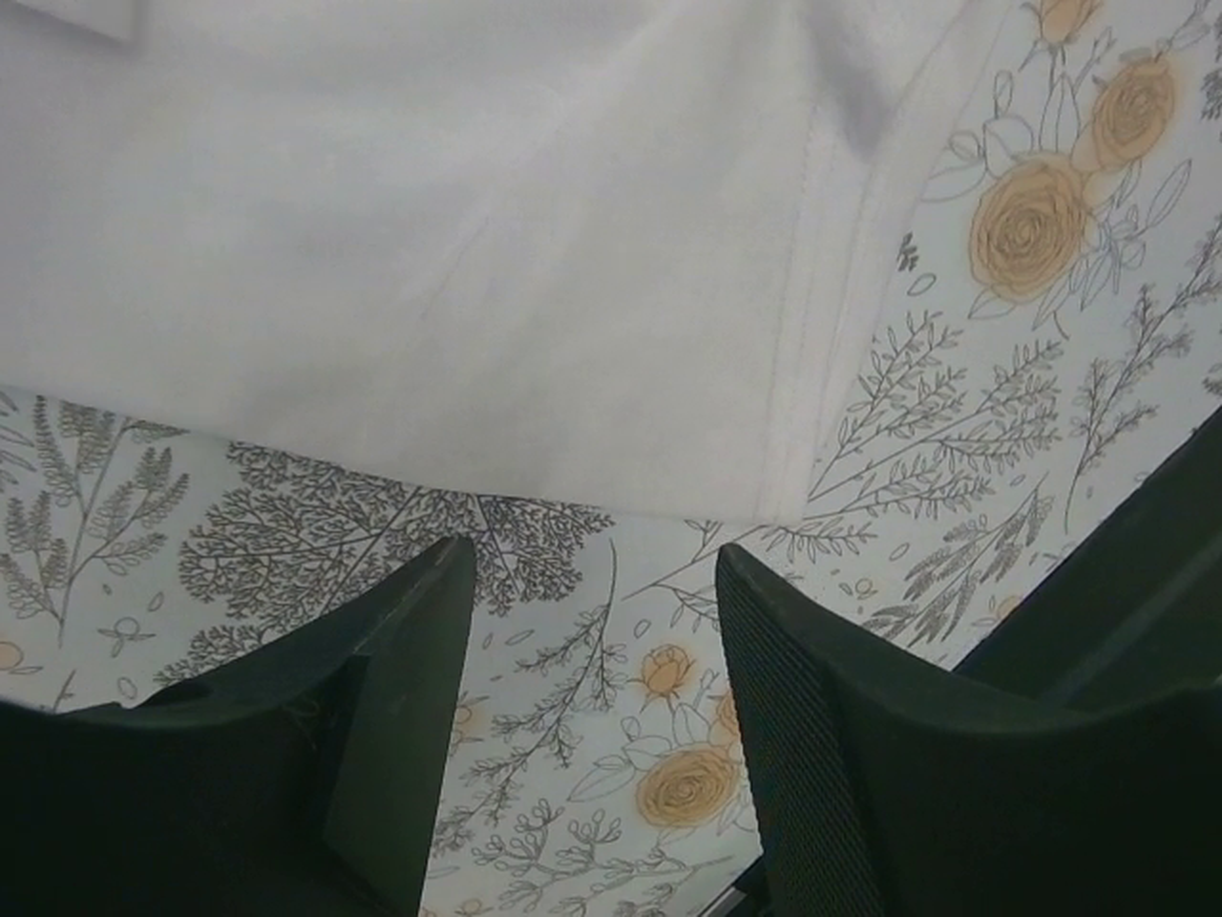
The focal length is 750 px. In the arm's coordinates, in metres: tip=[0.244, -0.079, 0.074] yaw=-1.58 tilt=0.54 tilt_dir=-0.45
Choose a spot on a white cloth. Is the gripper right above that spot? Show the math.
White cloth: at (558, 249)
Spot straight below the gripper: (534, 446)
Error right in the picture ~ 0.007 m
Error up in the picture ~ 0.052 m
Picture right, in the arm's axes = (cos(yaw), sin(yaw)) = (cos(-1.58), sin(-1.58)) = (-0.009, -1.000)
Picture up, in the arm's axes = (-sin(yaw), cos(yaw)) = (1.000, -0.009)
Move = error right * picture right + error up * picture up = 0.007 * (-0.009, -1.000) + 0.052 * (1.000, -0.009) = (0.052, -0.007) m
New position = tip + move = (0.244, -0.079) + (0.052, -0.007) = (0.296, -0.086) m
Length of the move = sqrt(0.052**2 + (-0.007)**2) = 0.052 m
Lined up (within 0.02 m)? 0.052 >= 0.02, so no
